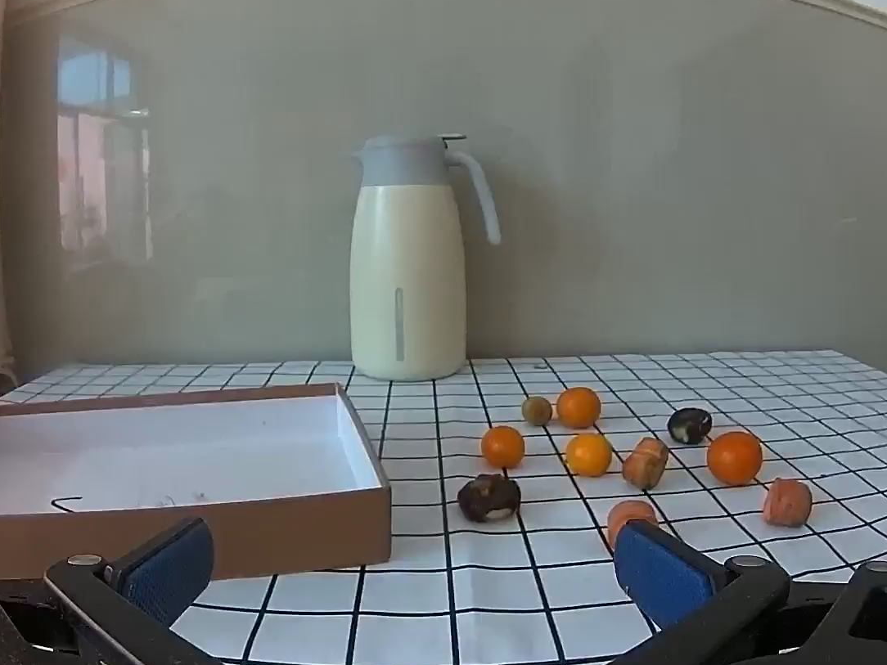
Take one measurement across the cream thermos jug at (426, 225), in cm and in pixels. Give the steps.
True span ≈ 27.5 cm
Endpoints: (415, 380), (433, 135)
Span in the image = √((433 − 415)² + (380 − 135)²) = 246 px
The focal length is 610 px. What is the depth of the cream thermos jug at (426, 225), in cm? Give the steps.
Distance from the camera = focal length × true span ÷ span in the image = 610 × 27.5 ÷ 246 = 68.2 cm
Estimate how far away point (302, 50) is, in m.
0.713
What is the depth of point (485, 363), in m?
0.759
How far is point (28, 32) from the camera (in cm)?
69.0
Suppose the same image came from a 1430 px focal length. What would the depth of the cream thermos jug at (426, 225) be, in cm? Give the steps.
Distance from the camera = focal length × true span ÷ span in the image = 1430 × 27.5 ÷ 246 = 159.9 cm
